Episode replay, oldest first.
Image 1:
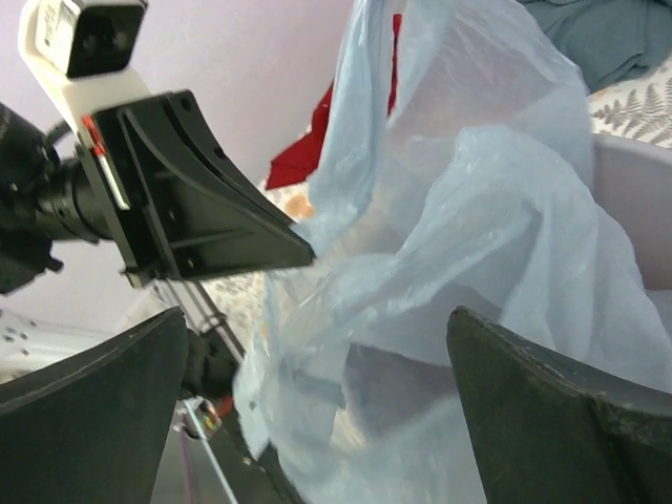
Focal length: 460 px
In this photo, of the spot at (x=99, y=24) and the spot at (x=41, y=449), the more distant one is the spot at (x=99, y=24).
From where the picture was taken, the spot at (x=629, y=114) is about 55.7 centimeters away.
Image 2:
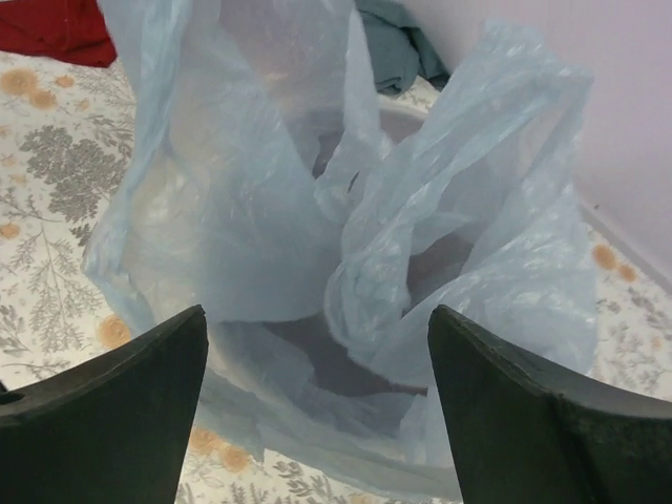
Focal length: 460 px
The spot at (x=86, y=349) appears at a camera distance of 47.6 centimeters.
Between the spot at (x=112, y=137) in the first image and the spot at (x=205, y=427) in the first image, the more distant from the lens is the spot at (x=205, y=427) in the first image.
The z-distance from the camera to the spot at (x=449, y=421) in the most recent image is 12.6 centimeters.
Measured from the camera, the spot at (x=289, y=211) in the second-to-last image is 79.9 centimeters away.
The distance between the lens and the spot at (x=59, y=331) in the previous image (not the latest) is 54.0 centimeters.
